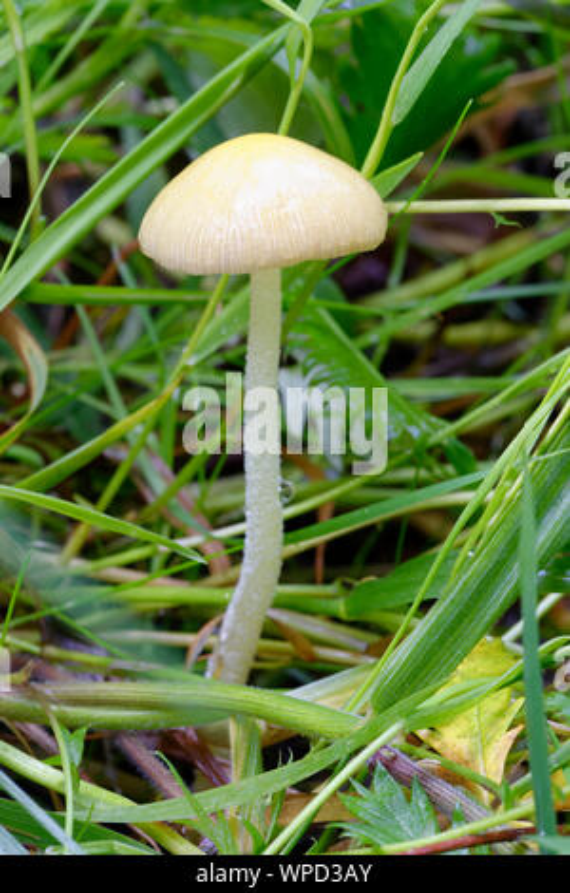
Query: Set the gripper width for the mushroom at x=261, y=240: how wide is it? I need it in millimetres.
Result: 29
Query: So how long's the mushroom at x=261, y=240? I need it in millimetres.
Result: 68
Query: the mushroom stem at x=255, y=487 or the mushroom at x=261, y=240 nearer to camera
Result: mushroom
